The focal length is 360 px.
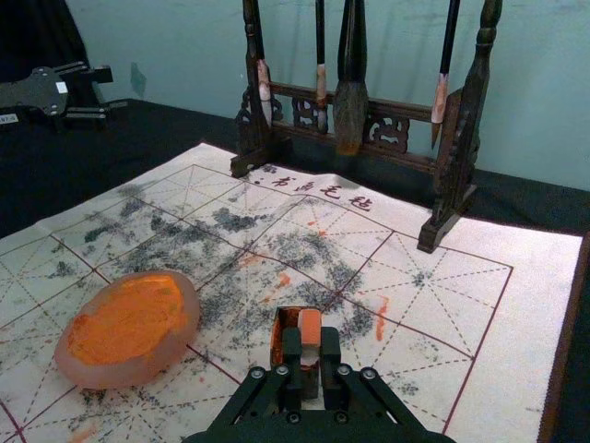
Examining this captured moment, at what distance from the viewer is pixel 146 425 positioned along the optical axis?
0.210 m

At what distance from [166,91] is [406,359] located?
0.711m

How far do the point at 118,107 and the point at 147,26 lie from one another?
41.9 cm

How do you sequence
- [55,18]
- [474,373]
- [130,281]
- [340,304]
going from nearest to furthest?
[474,373] → [340,304] → [130,281] → [55,18]

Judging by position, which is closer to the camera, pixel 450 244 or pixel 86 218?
pixel 450 244

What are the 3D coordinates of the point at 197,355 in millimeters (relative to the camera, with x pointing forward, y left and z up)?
(247, 65, -92)

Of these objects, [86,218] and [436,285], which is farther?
[86,218]

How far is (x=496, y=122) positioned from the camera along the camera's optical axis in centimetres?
39.1

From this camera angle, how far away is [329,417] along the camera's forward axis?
101mm

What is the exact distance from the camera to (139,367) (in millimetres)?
227

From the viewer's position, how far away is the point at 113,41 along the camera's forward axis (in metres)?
0.786

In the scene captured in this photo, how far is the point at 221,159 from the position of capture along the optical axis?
0.510 meters

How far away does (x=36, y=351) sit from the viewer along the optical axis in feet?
0.853

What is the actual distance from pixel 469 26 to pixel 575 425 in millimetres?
357

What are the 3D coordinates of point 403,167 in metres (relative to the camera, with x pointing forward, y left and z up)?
(0.433, -0.132, 0.065)

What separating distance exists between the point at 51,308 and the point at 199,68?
500mm

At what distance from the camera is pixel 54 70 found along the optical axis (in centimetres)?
39.1

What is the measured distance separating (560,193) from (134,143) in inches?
22.93

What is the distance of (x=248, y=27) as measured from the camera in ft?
1.287

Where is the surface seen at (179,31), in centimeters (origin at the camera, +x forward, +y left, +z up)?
(64.2, 20.2, 33.8)

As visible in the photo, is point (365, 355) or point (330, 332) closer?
point (330, 332)

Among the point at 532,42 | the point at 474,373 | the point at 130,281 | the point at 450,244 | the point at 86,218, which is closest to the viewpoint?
the point at 474,373

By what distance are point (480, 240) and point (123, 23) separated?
78.2 centimetres
